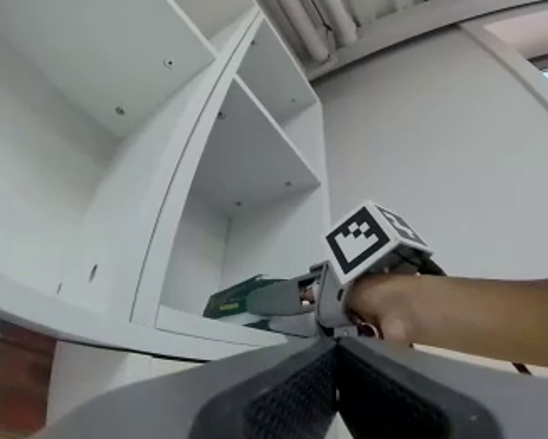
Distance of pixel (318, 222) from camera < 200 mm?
no
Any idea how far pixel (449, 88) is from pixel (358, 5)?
915 mm
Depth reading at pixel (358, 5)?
1255 mm
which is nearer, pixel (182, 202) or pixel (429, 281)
pixel (429, 281)
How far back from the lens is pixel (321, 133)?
629 mm
